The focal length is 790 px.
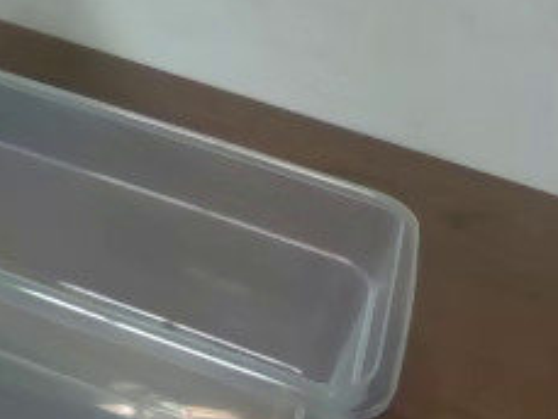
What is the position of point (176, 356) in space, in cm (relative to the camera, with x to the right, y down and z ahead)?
(-3.0, 4.2, 22.5)

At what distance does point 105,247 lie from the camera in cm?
36.6

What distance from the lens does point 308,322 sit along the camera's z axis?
0.36m

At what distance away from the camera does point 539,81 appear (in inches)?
22.61

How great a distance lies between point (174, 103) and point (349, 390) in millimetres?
397

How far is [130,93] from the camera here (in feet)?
1.94

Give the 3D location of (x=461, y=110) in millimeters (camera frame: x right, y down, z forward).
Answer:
(133, -73, 599)

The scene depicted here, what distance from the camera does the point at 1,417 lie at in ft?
0.87

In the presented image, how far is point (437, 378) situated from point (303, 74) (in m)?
0.30

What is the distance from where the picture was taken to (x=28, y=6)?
65.8cm

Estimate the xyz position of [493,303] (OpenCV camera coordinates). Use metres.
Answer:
(0.121, 0.054, 0.468)

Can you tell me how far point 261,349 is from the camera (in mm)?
374

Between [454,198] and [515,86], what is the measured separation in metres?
0.09

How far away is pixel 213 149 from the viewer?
0.33 metres

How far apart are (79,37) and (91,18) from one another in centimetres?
2.2

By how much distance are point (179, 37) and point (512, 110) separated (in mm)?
262

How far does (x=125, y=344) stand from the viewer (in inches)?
8.93

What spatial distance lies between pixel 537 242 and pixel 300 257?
0.838 ft
